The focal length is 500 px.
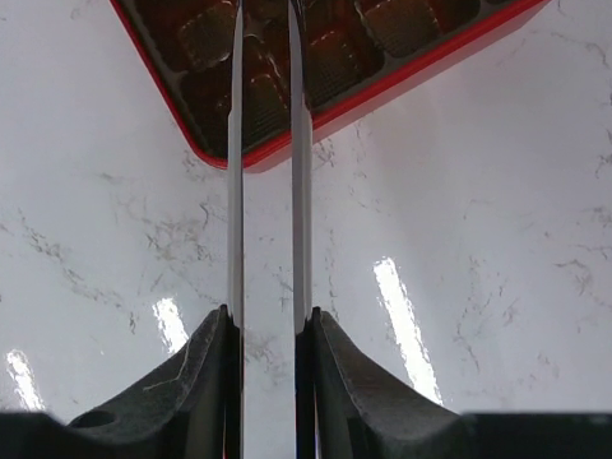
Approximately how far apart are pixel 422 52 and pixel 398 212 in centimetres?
8.7

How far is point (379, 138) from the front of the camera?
26.6cm

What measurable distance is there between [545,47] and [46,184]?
0.28m

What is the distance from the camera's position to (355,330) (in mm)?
275

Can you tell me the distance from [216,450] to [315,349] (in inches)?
1.29

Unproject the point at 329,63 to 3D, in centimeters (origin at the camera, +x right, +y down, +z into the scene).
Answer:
(1.2, -8.5, 25.9)

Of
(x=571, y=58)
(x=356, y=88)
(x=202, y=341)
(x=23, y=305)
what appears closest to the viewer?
(x=202, y=341)

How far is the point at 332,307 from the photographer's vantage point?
0.28m

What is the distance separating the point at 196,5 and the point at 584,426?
0.846ft

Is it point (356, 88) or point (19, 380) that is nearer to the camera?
point (356, 88)

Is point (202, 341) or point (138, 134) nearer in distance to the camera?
point (202, 341)

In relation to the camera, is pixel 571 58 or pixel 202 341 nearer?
pixel 202 341

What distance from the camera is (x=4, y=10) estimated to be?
275mm

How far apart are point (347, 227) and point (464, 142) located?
74 mm

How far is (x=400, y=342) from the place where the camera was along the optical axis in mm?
274

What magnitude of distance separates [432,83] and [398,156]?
40 millimetres

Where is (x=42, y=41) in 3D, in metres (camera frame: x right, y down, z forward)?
(-0.148, -0.106, 0.274)

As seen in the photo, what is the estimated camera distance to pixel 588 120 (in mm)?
259

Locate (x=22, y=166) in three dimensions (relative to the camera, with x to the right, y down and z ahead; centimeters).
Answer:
(-16.5, -3.7, 28.1)

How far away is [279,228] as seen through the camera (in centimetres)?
27.4

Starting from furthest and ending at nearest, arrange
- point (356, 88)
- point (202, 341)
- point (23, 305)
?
1. point (23, 305)
2. point (356, 88)
3. point (202, 341)

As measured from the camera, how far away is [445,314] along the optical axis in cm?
27.1

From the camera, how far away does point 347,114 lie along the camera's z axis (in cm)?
22.2
